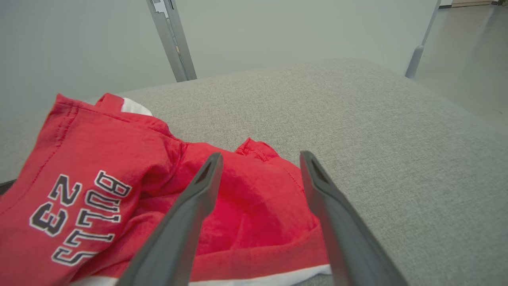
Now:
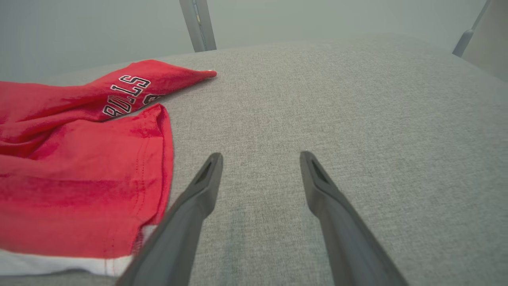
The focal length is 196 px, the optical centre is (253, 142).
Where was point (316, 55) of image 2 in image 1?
[278, 81]
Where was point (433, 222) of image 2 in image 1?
[357, 205]
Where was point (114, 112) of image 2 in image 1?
hidden
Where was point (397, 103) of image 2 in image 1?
[338, 117]
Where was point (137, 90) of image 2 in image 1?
hidden
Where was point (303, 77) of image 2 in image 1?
[265, 101]
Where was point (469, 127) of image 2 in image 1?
[393, 132]
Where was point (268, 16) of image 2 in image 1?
[241, 46]
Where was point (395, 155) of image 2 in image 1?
[332, 158]
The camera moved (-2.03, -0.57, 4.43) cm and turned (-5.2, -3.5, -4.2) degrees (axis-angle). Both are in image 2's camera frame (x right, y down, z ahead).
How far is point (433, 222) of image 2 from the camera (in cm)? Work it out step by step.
Same point in image 1: (357, 205)
Lens distortion: too large to triangulate
Depth ≈ 12.2 cm
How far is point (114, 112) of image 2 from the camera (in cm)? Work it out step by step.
Same point in image 1: hidden, so can't triangulate
Depth ≈ 20.3 cm
